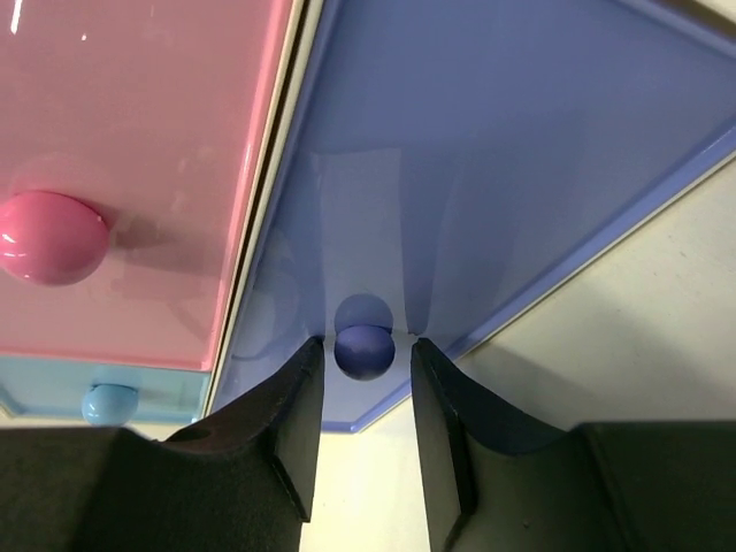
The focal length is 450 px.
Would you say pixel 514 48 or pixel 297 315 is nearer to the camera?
pixel 514 48

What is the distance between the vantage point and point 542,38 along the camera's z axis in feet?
0.21

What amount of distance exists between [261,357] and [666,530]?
137mm

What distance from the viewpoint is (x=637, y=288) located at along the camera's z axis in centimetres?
9.8

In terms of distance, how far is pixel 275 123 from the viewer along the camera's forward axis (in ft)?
0.24

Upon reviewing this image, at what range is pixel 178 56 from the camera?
0.06 metres

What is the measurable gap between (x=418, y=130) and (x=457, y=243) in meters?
0.04

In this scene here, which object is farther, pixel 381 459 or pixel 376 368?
pixel 381 459

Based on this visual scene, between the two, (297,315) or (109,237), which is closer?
(109,237)

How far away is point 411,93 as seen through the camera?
0.230ft

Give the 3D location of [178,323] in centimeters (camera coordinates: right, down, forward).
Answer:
(-5.6, 1.2, 12.9)

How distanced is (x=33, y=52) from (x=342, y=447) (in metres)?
0.24

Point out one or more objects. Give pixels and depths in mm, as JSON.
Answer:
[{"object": "closed blue drawer", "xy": [493, 138], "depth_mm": 79}]

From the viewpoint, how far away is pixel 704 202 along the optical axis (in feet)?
0.28

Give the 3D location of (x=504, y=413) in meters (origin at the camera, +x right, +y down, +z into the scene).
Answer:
(0.024, 0.025, 0.084)

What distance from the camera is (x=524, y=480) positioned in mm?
48

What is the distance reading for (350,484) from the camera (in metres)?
0.24

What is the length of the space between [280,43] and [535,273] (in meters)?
0.09
